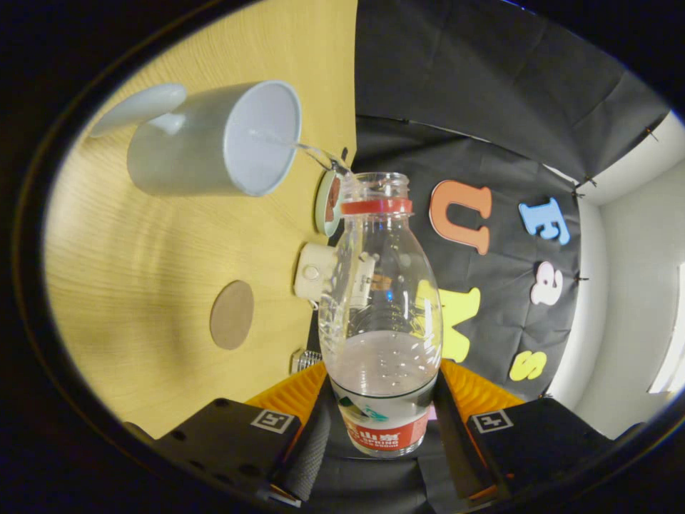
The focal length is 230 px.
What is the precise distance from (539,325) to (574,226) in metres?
0.788

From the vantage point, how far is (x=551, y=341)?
818 millimetres

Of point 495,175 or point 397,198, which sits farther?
point 495,175

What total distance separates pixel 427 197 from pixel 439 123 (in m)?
0.449

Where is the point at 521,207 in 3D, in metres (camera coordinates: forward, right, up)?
(0.893, 0.879, 0.304)

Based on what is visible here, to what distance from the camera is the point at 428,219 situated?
0.842m

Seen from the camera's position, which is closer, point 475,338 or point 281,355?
point 281,355

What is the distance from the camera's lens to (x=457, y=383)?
8.9cm

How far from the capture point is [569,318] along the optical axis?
83.8 cm

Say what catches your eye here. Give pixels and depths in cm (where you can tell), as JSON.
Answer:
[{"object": "grey-white cup", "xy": [217, 139]}, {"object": "wooden table", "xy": [135, 271]}, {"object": "round brown coaster", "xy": [232, 314], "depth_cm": 29.3}, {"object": "clear plastic bottle", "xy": [381, 314]}]

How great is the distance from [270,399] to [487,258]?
0.995 meters

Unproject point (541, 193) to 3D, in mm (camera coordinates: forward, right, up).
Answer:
(910, 1090, 441)

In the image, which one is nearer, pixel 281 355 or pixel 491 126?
pixel 281 355

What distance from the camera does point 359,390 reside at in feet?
0.297

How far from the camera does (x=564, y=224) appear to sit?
0.906m

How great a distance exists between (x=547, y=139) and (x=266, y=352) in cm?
150.5

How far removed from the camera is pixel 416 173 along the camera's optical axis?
865 mm

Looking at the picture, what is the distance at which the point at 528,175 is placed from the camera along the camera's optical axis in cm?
89.4
